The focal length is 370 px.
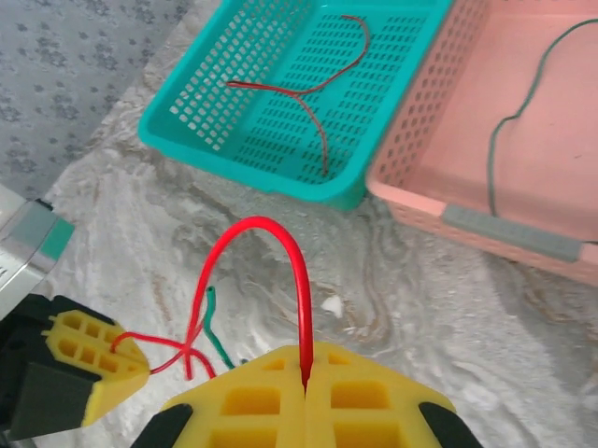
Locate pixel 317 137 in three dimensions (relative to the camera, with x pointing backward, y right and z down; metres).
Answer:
(-0.418, 0.019, -0.100)

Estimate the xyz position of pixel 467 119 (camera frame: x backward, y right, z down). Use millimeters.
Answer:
(-358, 165, -104)

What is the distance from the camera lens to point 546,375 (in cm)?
25.6

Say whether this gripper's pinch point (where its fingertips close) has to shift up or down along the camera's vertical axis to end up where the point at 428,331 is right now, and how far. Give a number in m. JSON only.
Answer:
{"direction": "down", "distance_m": 0.052}

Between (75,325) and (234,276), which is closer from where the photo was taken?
(75,325)

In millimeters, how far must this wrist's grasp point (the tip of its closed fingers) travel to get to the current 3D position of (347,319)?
240

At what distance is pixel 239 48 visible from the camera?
0.44m

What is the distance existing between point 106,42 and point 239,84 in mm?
363

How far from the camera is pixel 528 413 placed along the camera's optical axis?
0.823 feet

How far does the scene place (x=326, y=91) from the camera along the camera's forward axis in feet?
1.45

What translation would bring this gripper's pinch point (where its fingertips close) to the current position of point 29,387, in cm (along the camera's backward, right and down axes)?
(-8.4, -13.4, 4.5)

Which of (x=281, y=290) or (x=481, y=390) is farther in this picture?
(x=281, y=290)

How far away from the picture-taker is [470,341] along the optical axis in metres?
0.28

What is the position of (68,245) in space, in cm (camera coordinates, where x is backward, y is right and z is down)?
(-51.0, -32.7, 3.0)

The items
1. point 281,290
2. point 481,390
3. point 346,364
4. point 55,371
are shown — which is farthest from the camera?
point 281,290

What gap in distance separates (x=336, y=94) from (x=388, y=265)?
221 millimetres

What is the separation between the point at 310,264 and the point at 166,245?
0.19 meters

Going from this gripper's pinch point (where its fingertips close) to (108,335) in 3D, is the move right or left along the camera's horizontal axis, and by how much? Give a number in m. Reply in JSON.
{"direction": "left", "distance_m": 0.118}

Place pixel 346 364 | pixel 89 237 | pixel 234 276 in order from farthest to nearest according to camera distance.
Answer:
pixel 89 237, pixel 234 276, pixel 346 364

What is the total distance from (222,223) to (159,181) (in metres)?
0.14

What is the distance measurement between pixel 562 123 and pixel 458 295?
7.15 inches

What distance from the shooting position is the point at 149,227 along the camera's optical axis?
1.529ft

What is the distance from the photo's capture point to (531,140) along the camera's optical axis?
32.5 cm

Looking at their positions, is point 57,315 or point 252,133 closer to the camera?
point 57,315

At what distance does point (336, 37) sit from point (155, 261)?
1.207 ft

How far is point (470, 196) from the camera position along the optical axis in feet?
1.07

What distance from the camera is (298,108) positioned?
17.76 inches
